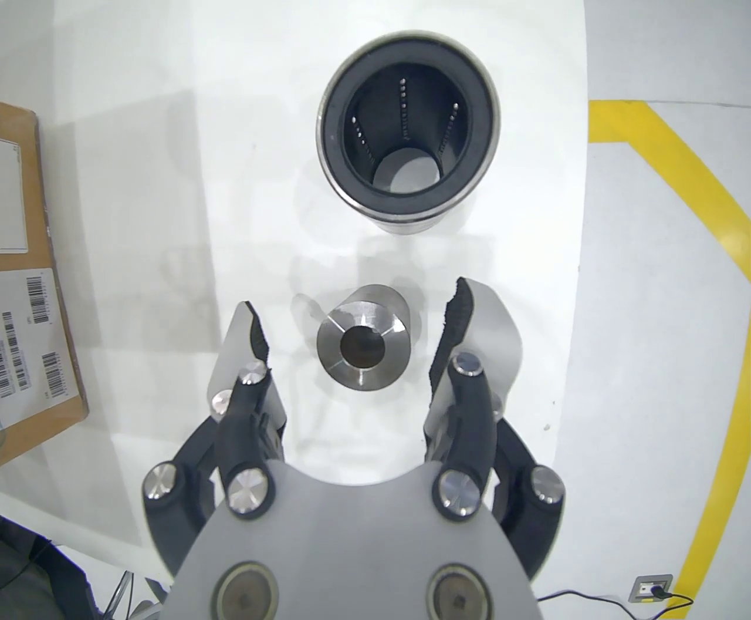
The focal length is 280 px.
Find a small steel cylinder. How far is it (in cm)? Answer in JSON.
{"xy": [361, 345], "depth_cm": 10.9}
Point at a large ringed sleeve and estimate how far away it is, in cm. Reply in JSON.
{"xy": [408, 153], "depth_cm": 13.9}
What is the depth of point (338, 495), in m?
0.057
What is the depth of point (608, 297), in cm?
66.3
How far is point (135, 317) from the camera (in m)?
0.190
